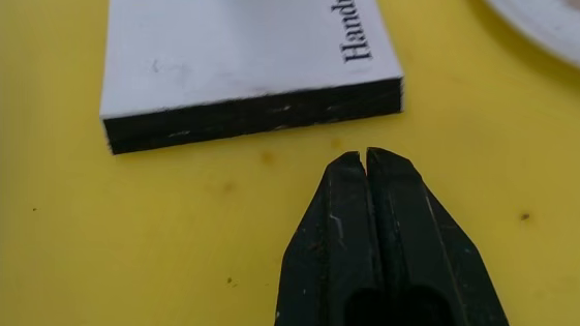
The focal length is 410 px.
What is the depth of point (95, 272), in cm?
9.8
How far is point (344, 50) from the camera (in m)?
0.124
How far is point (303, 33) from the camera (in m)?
0.126
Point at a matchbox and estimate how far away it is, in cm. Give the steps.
Pixel: (249, 29)
Edge pixels: (106, 56), (379, 16)
Span in the image = sqrt((379 - 106)**2 + (56 - 16)**2) = 276 px
Physical span ~ 8.4 cm
Distance = focal length * physical span / span in the image = 410 * 8.4 / 276 = 12.5 cm
